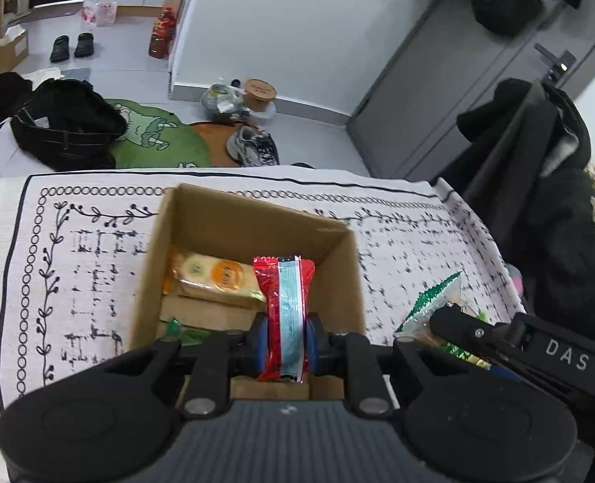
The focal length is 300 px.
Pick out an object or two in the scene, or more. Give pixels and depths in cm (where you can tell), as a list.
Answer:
- yellow-orange wrapped snack (211, 276): 25.1 cm
- red snack packet (283, 302): 13.7 cm
- open cardboard box (342, 270): 24.6 cm
- green packet (185, 334)

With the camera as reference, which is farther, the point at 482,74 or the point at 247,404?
the point at 482,74

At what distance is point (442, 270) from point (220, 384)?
42.8 centimetres

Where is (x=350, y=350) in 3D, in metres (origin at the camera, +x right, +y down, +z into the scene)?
(0.017, 0.034, 0.087)

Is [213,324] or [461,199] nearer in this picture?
[213,324]

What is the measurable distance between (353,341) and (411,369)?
0.025m

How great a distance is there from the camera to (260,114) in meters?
1.135

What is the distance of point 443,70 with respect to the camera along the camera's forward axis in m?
0.962

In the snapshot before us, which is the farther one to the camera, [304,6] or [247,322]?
[304,6]

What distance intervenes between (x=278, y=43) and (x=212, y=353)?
1.280 metres

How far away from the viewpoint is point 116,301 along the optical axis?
225mm

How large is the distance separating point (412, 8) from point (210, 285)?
141.7 cm

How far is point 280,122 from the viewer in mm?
1298

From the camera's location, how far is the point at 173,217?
22.7 cm

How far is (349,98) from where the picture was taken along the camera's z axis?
137.6cm

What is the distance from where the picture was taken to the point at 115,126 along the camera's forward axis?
2.536 feet

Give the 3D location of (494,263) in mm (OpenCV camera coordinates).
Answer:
(353, 37, 445)

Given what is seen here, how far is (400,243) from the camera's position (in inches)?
15.91
